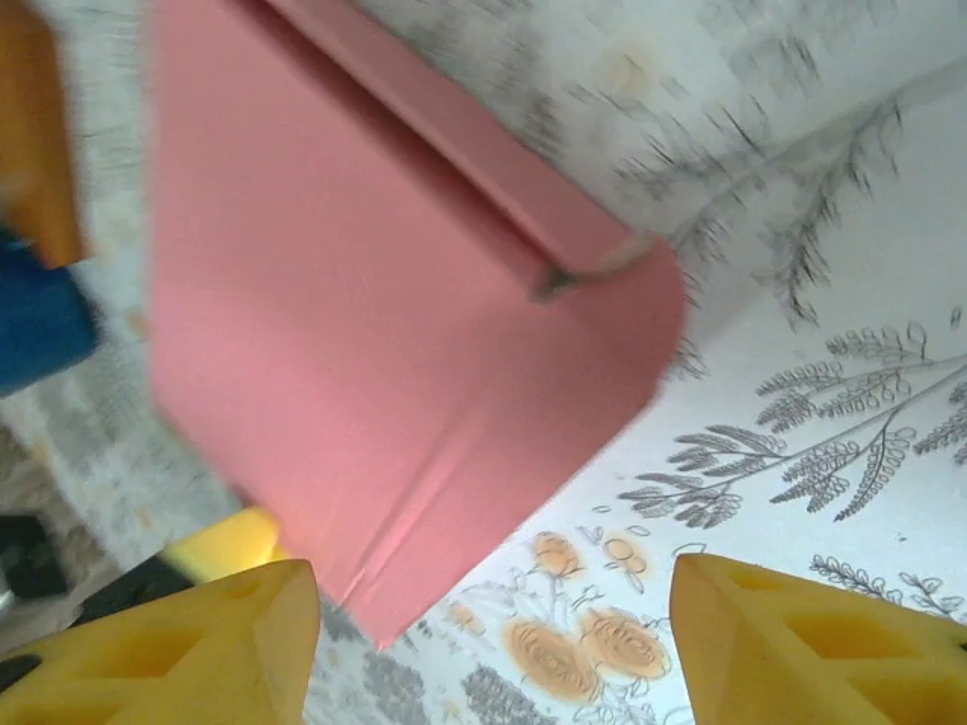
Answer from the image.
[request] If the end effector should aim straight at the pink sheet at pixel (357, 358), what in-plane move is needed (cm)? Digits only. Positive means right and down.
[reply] (-3.7, -0.3)
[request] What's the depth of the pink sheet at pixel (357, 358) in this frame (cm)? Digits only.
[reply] 16.5
